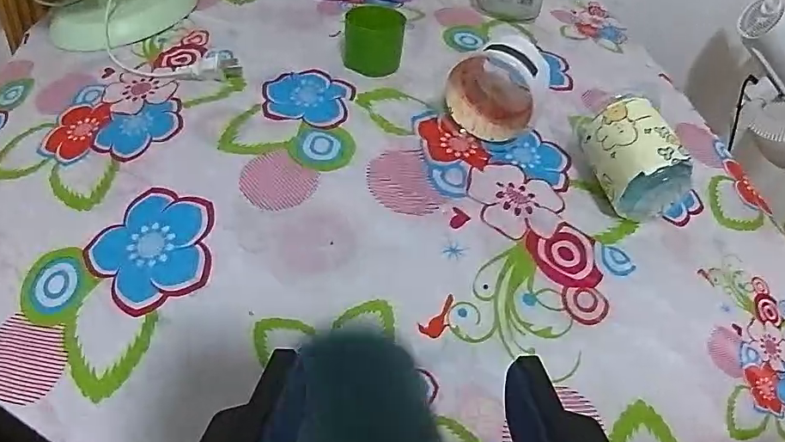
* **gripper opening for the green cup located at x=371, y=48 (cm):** 5.1
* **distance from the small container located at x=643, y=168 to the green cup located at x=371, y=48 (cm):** 23.9
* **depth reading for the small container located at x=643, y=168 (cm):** 31.6
